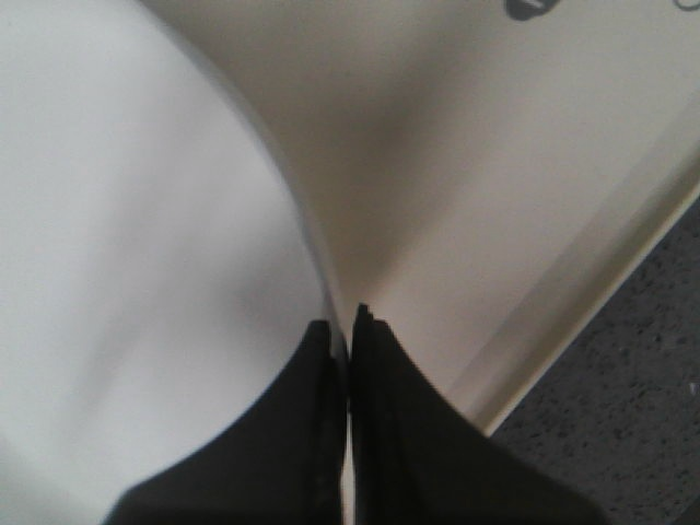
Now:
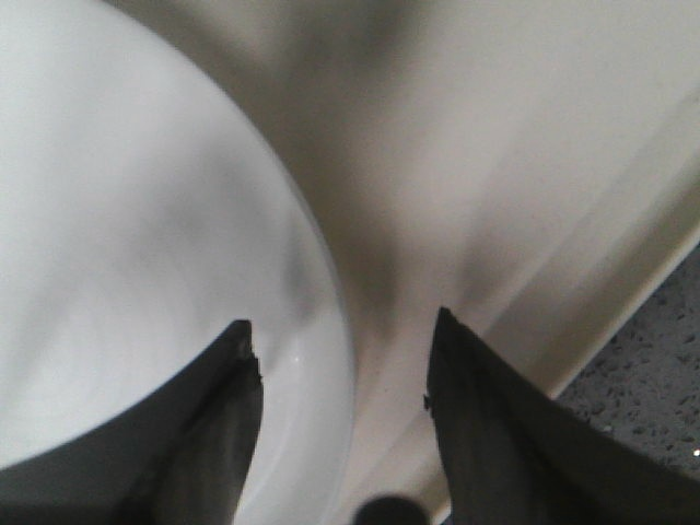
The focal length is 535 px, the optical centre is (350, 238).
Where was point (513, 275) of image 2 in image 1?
[579, 215]
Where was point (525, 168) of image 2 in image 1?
[587, 136]
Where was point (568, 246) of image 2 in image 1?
[621, 193]
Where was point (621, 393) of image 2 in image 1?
[667, 308]
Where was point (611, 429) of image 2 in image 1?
[660, 337]
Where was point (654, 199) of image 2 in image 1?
[685, 158]
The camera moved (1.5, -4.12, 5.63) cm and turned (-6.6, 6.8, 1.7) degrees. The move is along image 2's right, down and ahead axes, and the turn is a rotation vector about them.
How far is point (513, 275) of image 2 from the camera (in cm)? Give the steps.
In image 1: (579, 215)
Lens distortion: small
Without the rotation = (579, 215) rotated by (6.6, -6.8, -1.7) degrees = (508, 149)
Shift in y = 149 - 275 = -126 px
Pixels from centre = 149 - 238 = -89 px
Depth = (focal length * move down - pixels from centre * move ahead) / shift = (535 * (-4.12) - (-89) * 5.63) / (-126) = (-2204.2 - (-501.07)) / (-126) = -1703.13 / (-126) = 13.5 cm
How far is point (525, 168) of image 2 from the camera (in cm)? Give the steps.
In image 1: (587, 136)
Lens distortion: small
Without the rotation = (587, 136) rotated by (6.6, -6.8, -1.7) degrees = (516, 70)
Shift in y = 70 - 168 = -98 px
Pixels from centre = 70 - 238 = -168 px
Depth = (focal length * move down - pixels from centre * move ahead) / shift = (535 * (-4.12) - (-168) * 5.63) / (-98) = (-2204.2 - (-945.84)) / (-98) = -1258.36 / (-98) = 12.8 cm
